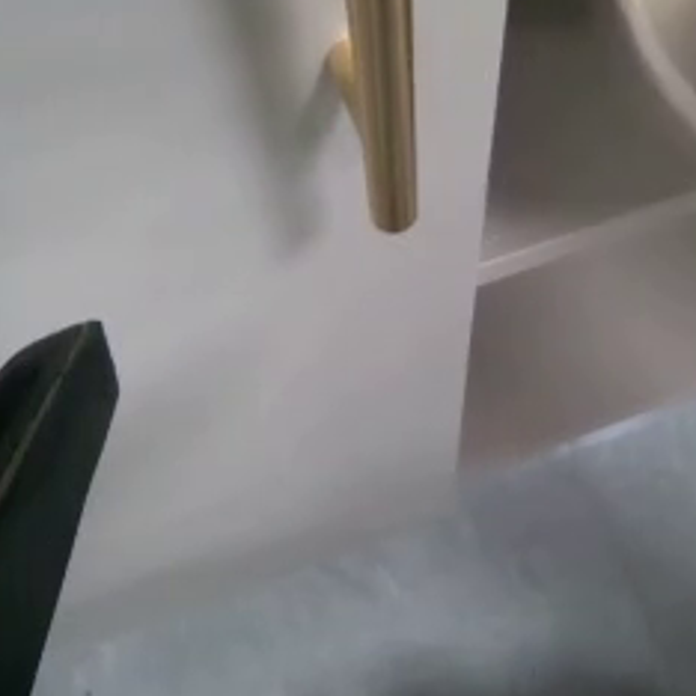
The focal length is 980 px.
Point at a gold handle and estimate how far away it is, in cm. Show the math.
Location: (370, 58)
Endpoints: (339, 39), (411, 37)
Size in the image = sqrt((411 - 339)^2 + (39 - 37)^2) = 72 px
Physical size: about 1.4 cm
Depth = focal length * physical size / size in the image = 980 * 1.4 / 72 = 19.1 cm
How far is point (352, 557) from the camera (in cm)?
72.5
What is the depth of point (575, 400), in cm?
64.6
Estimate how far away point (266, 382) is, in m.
0.35
